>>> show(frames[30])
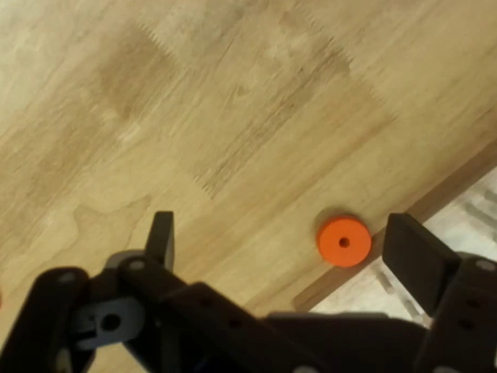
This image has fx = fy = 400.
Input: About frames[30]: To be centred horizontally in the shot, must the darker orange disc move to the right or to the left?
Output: Left.
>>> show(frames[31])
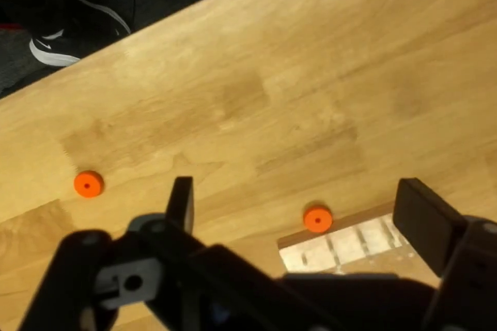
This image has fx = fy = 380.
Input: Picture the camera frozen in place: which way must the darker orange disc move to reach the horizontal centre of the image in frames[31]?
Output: Right.
